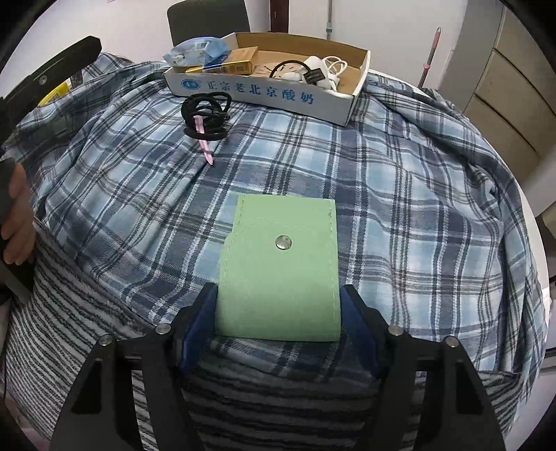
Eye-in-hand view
How wide does the hand have to open to take the whole green snap pouch?
Answer:
Roughly 7.0 centimetres.
Of the two, the cardboard box at pixel <305, 99> and the plaid shirt, which one is farther back?
Answer:
The cardboard box.
The whole green snap pouch at pixel <278, 290> to the plaid shirt at pixel <433, 241>, how far?
Answer:
Roughly 12.4 centimetres.
